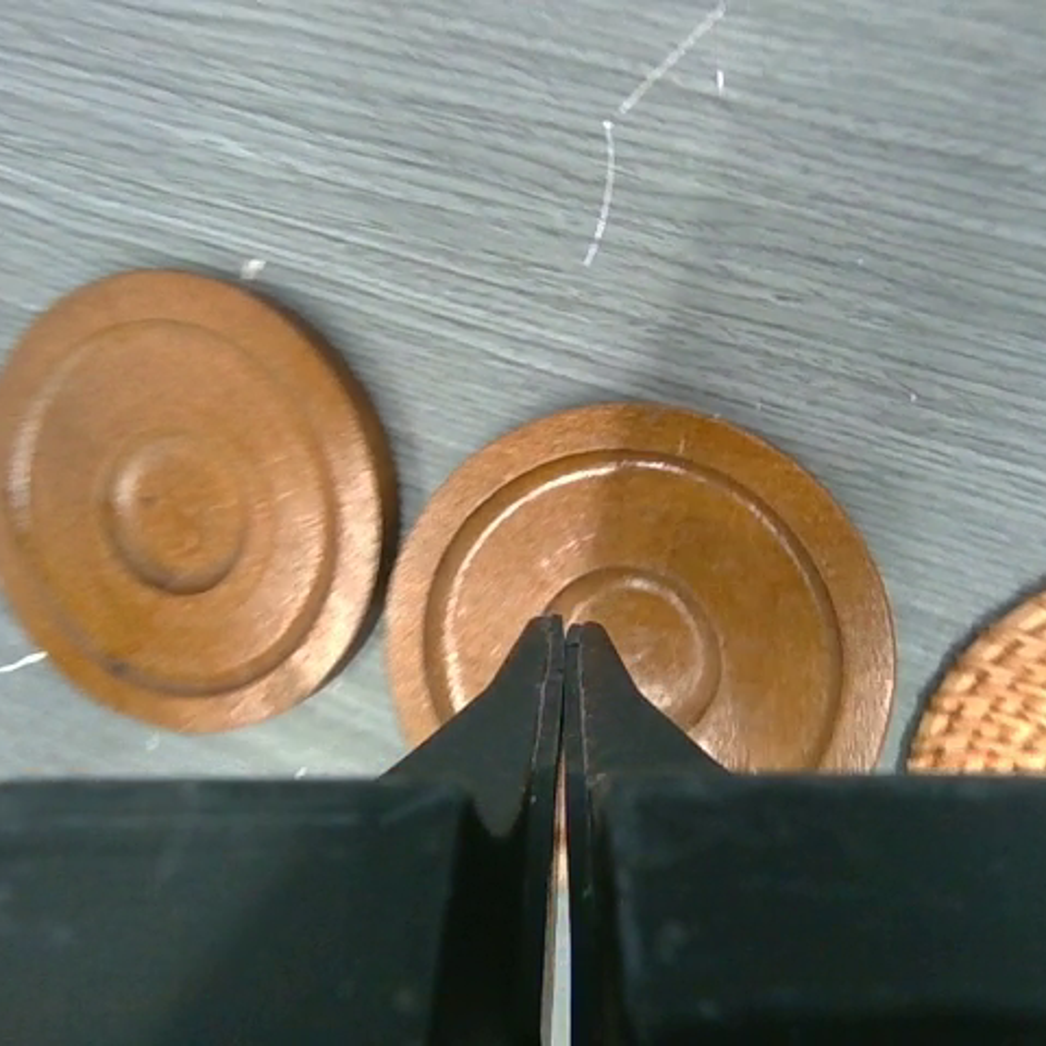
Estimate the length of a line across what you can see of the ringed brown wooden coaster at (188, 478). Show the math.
Actual size ≈ 10.6 cm
Opposite edges: (134, 712), (229, 287)
Size in pixels = √((229 − 134)² + (712 − 287)²) = 435 px
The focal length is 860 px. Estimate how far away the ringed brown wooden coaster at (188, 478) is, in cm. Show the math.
Depth = focal length × actual size / size in pixels = 860 × 10.6 / 435 = 21.0 cm
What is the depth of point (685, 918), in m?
0.031
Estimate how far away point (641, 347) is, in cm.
18.0
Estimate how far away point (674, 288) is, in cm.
17.7
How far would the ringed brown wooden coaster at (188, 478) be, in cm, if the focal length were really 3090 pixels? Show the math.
Depth = focal length × actual size / size in pixels = 3090 × 10.6 / 435 = 75.3 cm
